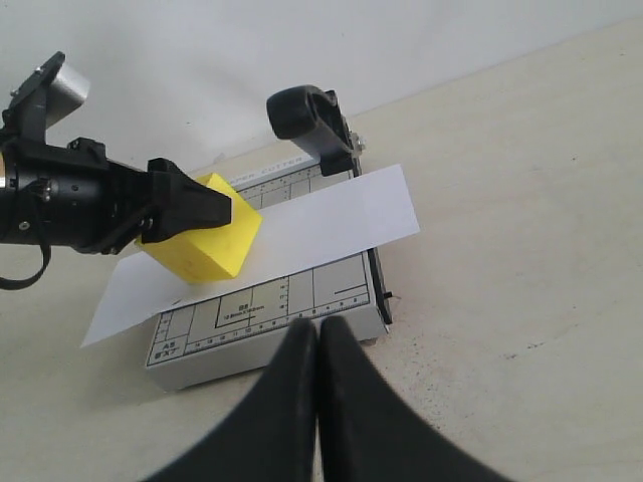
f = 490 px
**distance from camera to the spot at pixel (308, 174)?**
490 millimetres.

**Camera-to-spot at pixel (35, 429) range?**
408 millimetres.

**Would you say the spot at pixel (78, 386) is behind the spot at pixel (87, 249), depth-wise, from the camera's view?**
Yes.

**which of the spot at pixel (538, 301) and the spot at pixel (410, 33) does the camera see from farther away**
The spot at pixel (410, 33).

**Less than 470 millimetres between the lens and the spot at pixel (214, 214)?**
Yes.

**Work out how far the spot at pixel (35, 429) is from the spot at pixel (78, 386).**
43 millimetres.

